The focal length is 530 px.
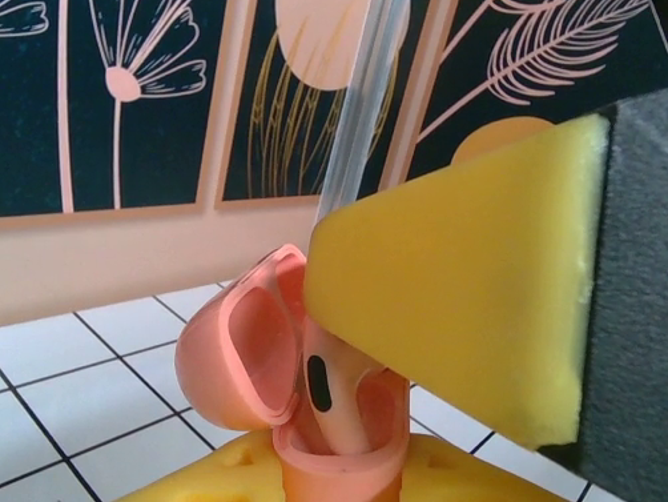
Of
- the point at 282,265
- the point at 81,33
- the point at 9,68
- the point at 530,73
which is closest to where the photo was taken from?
the point at 282,265

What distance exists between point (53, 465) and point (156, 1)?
0.44 m

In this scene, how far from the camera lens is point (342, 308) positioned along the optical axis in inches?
2.75

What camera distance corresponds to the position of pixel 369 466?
7.3 centimetres

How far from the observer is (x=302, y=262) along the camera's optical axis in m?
0.12

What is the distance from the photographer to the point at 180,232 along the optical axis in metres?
0.67

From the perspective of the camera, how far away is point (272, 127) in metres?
0.72

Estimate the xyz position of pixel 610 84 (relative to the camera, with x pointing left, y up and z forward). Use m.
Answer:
(-0.329, 0.198, 0.635)

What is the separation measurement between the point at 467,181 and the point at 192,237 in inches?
25.94

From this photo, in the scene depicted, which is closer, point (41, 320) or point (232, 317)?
point (232, 317)

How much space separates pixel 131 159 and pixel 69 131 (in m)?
0.07

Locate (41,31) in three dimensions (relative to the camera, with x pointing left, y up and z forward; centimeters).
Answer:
(25.6, 19.2, 46.2)

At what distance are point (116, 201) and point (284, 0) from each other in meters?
0.32

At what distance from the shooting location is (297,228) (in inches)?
33.51

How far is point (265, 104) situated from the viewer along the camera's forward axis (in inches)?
27.42

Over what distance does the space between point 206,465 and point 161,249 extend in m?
0.61

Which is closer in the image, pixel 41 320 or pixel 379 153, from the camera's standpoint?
pixel 41 320

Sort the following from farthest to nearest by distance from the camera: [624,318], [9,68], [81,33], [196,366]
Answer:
1. [81,33]
2. [9,68]
3. [196,366]
4. [624,318]

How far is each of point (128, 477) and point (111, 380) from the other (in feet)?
0.40

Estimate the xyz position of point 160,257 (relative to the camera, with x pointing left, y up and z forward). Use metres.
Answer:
(0.218, -0.009, 0.658)

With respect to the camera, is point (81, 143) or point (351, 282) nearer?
point (351, 282)

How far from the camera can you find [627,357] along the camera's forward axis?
0.164ft

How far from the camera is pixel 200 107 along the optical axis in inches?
24.43
